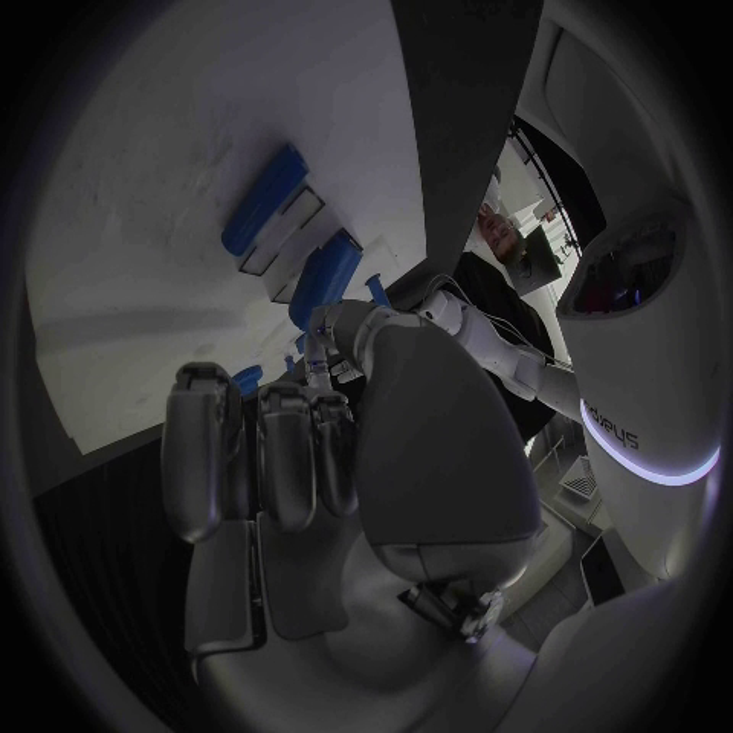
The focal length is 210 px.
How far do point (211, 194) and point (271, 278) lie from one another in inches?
2.41

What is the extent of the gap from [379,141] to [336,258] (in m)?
0.064

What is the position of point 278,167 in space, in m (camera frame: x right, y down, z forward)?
(-0.036, -0.070, 0.070)

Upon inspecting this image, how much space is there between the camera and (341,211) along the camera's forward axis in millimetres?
130

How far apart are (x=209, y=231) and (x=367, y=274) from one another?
18.1cm

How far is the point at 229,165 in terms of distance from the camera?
2.42 inches

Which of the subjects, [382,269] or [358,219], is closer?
[358,219]

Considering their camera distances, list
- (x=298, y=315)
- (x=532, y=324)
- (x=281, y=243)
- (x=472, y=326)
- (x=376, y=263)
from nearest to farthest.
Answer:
(x=281, y=243) → (x=298, y=315) → (x=376, y=263) → (x=472, y=326) → (x=532, y=324)

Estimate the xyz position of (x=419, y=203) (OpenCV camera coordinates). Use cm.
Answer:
(5.6, -12.4, 17.0)

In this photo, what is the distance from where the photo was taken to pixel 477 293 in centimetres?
115.3

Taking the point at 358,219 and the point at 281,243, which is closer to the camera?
the point at 281,243

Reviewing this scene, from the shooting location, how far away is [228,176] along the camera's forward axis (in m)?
0.065

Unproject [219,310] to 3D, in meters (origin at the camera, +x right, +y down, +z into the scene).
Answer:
(-0.108, -0.034, 0.134)

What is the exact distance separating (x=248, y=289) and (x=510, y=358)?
0.648 metres

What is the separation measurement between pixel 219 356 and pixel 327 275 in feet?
0.481

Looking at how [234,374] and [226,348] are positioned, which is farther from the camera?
[234,374]

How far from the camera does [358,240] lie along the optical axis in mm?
172

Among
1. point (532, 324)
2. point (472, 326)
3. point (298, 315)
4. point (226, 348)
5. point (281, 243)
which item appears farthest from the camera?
point (532, 324)

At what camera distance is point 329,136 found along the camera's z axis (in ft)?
0.250

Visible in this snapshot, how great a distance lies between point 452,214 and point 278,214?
0.772ft

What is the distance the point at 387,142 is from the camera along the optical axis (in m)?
0.095

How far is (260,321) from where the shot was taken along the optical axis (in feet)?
0.625

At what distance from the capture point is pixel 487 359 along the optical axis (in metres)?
0.519
